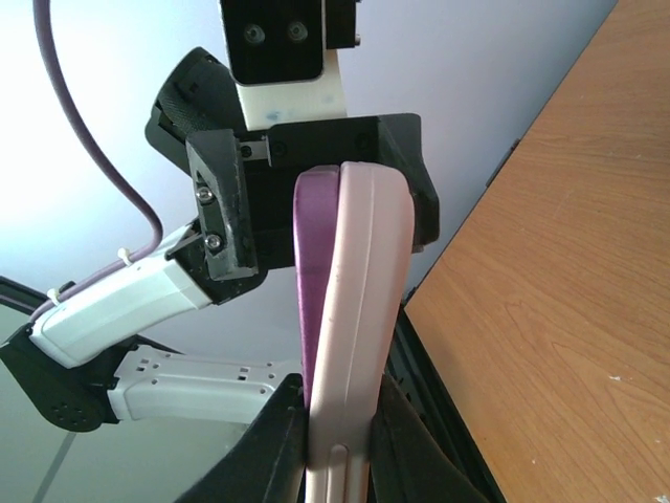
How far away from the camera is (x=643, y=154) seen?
377mm

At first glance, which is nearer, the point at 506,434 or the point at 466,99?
the point at 506,434

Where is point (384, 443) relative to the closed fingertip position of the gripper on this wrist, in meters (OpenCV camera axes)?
(0.006, -0.002, -0.032)

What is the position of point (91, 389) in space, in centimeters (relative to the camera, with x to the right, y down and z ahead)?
(-23.4, 13.5, 39.0)

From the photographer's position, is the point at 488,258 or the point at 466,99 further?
the point at 466,99

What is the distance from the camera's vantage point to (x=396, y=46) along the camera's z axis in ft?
1.99

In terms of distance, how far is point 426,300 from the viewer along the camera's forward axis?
0.61 metres

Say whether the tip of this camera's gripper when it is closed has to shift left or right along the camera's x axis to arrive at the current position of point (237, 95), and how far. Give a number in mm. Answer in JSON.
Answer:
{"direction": "left", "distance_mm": 61}

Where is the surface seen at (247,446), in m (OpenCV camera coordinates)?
(-0.013, 0.029, 0.060)

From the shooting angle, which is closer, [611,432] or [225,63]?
[611,432]

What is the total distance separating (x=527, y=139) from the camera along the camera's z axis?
569 mm

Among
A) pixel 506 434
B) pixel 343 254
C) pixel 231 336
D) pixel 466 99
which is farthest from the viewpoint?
pixel 231 336

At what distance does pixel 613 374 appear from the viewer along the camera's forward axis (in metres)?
0.30

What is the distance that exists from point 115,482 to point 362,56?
1009mm

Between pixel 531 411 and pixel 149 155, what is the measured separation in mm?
596

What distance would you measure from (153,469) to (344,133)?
986 millimetres

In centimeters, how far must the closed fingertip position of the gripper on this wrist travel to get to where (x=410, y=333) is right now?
52.3

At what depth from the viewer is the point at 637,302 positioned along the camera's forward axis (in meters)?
0.32

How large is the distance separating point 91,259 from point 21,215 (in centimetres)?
12.1

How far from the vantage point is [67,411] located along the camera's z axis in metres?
0.39

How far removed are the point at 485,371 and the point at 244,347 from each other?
47.4 centimetres

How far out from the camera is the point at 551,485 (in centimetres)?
30.5

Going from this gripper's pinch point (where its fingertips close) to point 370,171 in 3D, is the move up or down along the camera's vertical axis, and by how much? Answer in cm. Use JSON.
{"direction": "up", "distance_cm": 4.6}

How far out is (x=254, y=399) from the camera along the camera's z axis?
15.67 inches

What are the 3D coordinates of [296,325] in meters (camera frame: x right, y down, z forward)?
(-0.069, 0.139, 0.755)

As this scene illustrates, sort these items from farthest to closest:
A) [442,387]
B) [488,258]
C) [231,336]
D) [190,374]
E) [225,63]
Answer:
1. [231,336]
2. [225,63]
3. [488,258]
4. [442,387]
5. [190,374]

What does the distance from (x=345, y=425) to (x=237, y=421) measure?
1.248 feet
